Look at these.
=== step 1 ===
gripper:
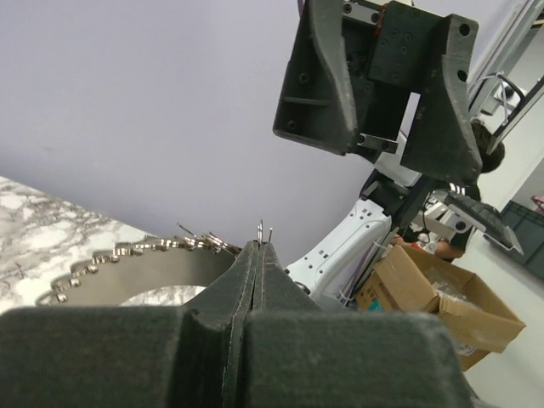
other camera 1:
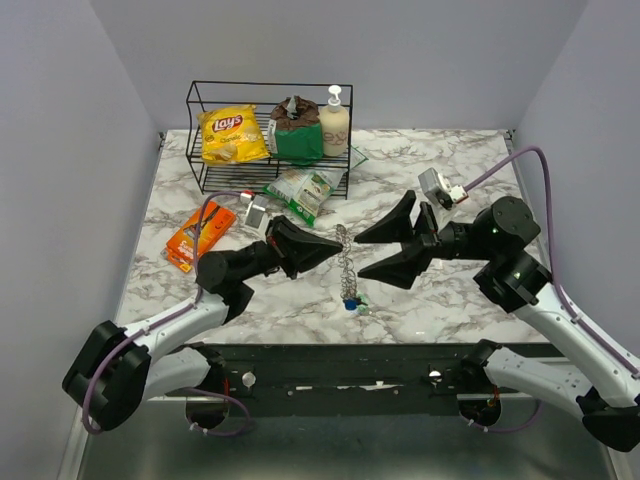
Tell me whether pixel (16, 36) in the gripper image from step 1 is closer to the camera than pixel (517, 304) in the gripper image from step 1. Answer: Yes
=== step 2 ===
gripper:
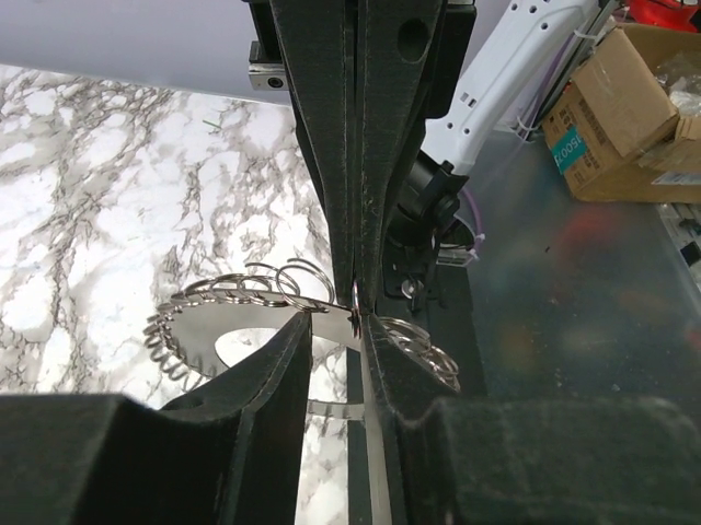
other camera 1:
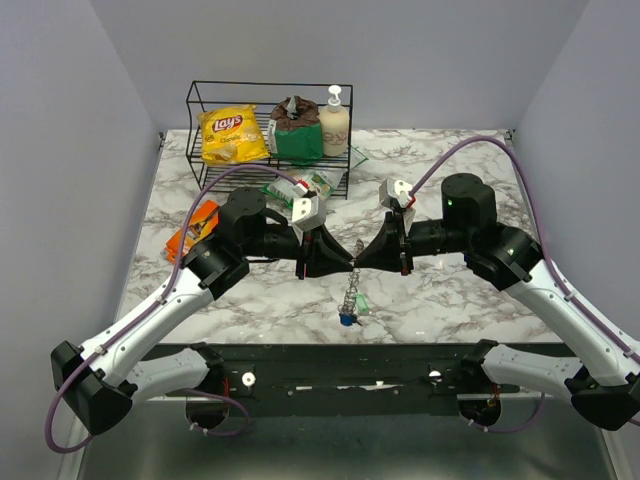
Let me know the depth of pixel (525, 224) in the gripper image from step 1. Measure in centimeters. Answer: Roughly 233.7 cm
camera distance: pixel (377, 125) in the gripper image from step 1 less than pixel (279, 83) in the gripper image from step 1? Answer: Yes
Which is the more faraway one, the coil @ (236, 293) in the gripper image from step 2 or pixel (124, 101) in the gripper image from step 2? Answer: Pixel (124, 101) in the gripper image from step 2
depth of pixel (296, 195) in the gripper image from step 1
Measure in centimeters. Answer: Roughly 78.9 cm
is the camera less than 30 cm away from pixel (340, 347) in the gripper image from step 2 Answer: No
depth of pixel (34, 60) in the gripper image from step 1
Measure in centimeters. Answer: Roughly 64.9 cm
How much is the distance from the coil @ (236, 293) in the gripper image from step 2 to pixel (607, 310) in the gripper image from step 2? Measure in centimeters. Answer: Roughly 58.1 cm
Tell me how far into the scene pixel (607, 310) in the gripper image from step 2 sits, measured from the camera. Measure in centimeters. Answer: Roughly 58.4 cm
